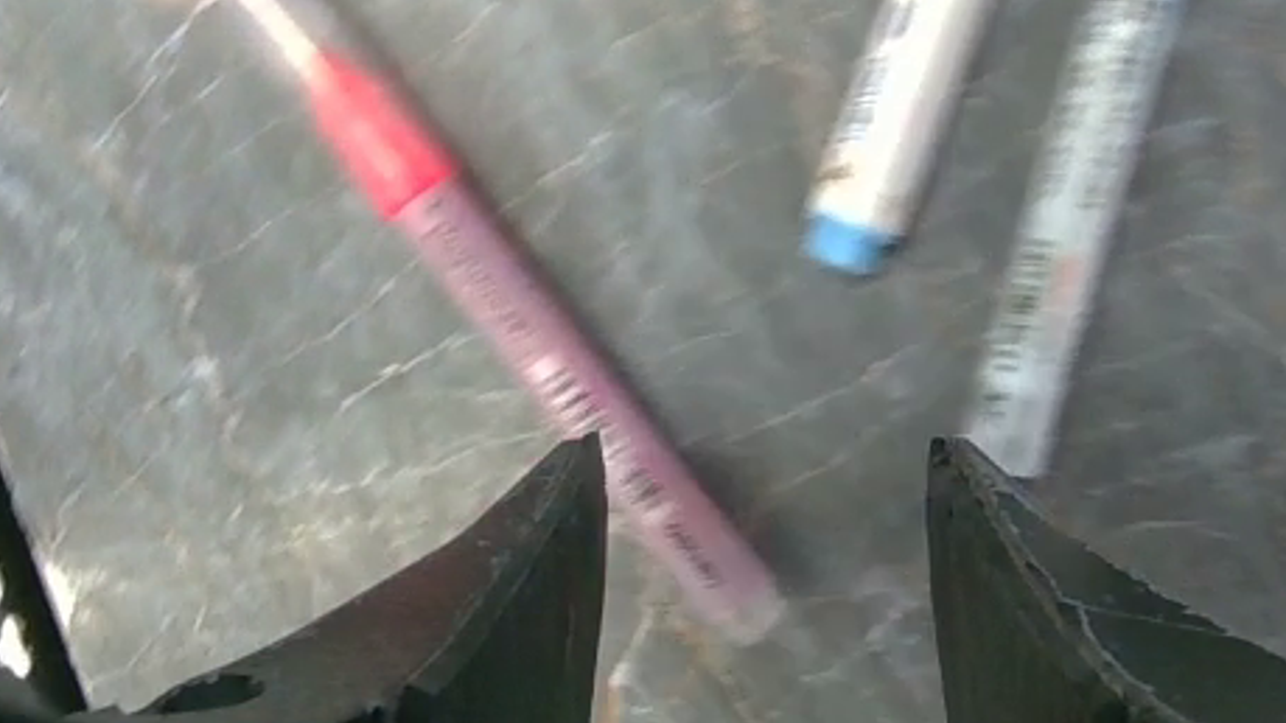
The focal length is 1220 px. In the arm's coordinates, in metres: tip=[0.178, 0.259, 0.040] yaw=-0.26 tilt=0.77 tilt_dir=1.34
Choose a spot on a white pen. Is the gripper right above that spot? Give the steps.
White pen: pixel (939, 49)
Spot straight below the gripper: (777, 409)
Error right in the image ≈ 0.022 m
Error up in the image ≈ 0.052 m
Image right, in the arm's axes = (cos(yaw), sin(yaw)) = (cos(-0.26), sin(-0.26)) = (0.966, -0.257)
Image up, in the arm's axes = (-sin(yaw), cos(yaw)) = (0.257, 0.966)
Move = error right × image right + error up × image up = 0.022 × (0.966, -0.257) + 0.052 × (0.257, 0.966) = (0.035, 0.045) m
Goal = tip + move = (0.178, 0.259) + (0.035, 0.045) = (0.213, 0.304) m
Distance to move = √(0.035² + 0.045²) = 0.057 m
Lined up (within 0.02 m)? 0.057 ≥ 0.02, so no
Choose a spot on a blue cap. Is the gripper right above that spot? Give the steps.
Blue cap: pixel (841, 245)
Spot straight below the gripper: (777, 409)
Error right in the image ≈ 0.010 m
Error up in the image ≈ 0.025 m
Image right, in the arm's axes = (cos(yaw), sin(yaw)) = (cos(-0.26), sin(-0.26)) = (0.966, -0.257)
Image up, in the arm's axes = (-sin(yaw), cos(yaw)) = (0.257, 0.966)
Move = error right × image right + error up × image up = 0.010 × (0.966, -0.257) + 0.025 × (0.257, 0.966) = (0.016, 0.022) m
Goal = tip + move = (0.178, 0.259) + (0.016, 0.022) = (0.194, 0.281) m
Distance to move = √(0.016² + 0.022²) = 0.027 m
Lined up (within 0.02 m)? 0.027 ≥ 0.02, so no
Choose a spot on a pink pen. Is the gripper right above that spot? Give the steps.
Pink pen: pixel (404, 169)
Spot straight below the gripper: (777, 409)
Error right in the image ≈ -0.052 m
Error up in the image ≈ 0.036 m
Image right, in the arm's axes = (cos(yaw), sin(yaw)) = (cos(-0.26), sin(-0.26)) = (0.966, -0.257)
Image up, in the arm's axes = (-sin(yaw), cos(yaw)) = (0.257, 0.966)
Move = error right × image right + error up × image up = -0.052 × (0.966, -0.257) + 0.036 × (0.257, 0.966) = (-0.041, 0.048) m
Goal = tip + move = (0.178, 0.259) + (-0.041, 0.048) = (0.137, 0.307) m
Distance to move = √((-0.041)² + 0.048²) = 0.063 m
Lined up (within 0.02 m)? 0.063 ≥ 0.02, so no
